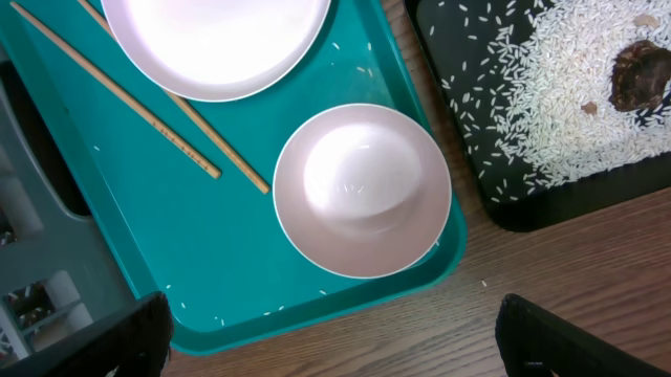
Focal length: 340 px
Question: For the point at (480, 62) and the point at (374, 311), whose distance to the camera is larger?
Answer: the point at (374, 311)

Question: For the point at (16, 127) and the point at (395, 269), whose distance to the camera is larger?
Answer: the point at (16, 127)

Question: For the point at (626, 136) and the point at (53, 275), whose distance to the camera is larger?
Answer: the point at (53, 275)

